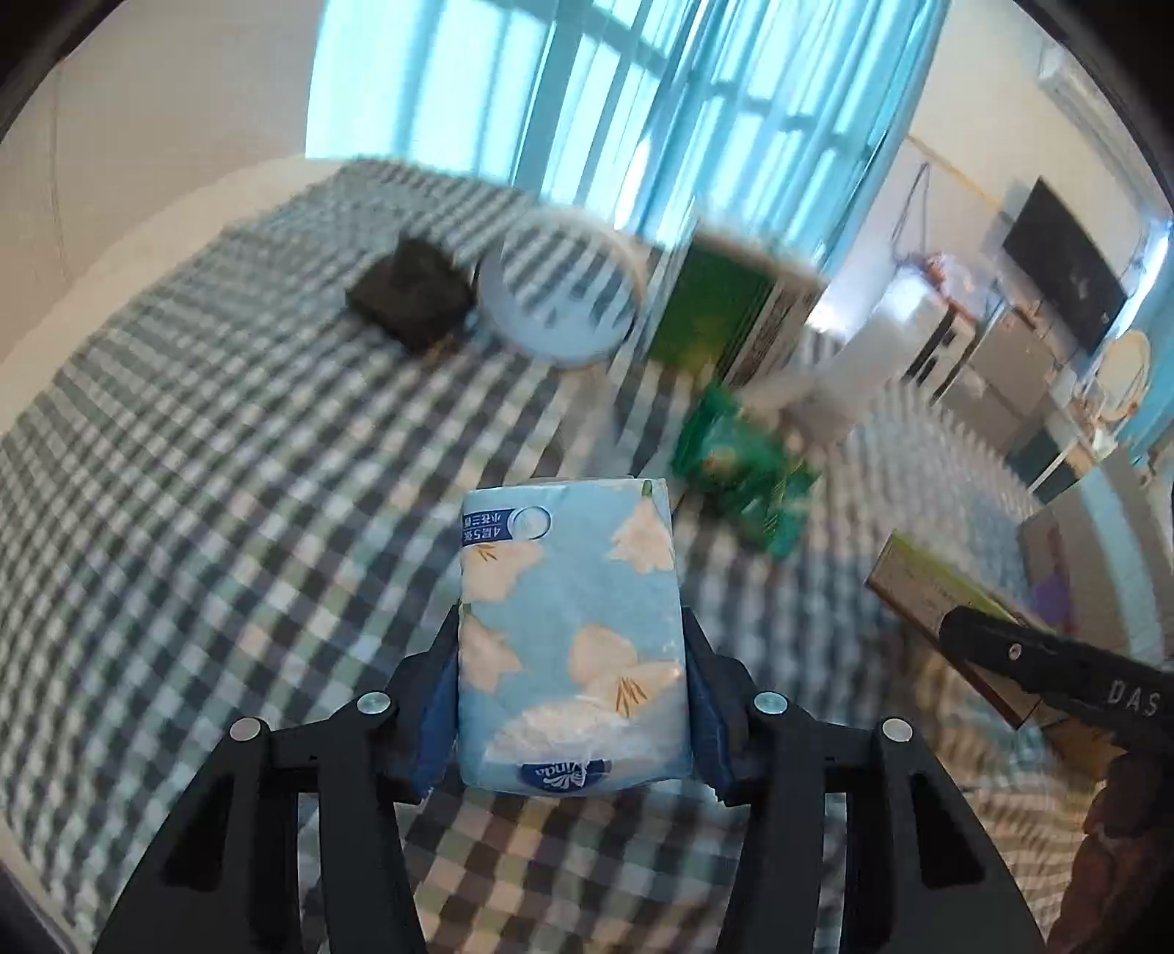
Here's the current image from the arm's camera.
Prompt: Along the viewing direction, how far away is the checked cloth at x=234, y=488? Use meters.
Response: I'd say 0.146 m.

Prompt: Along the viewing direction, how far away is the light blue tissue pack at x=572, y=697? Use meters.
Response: I'd say 0.090 m.

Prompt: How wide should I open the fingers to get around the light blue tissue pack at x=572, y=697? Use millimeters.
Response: About 51 mm.

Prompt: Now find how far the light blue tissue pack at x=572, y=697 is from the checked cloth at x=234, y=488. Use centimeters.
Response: Roughly 15.5 cm.

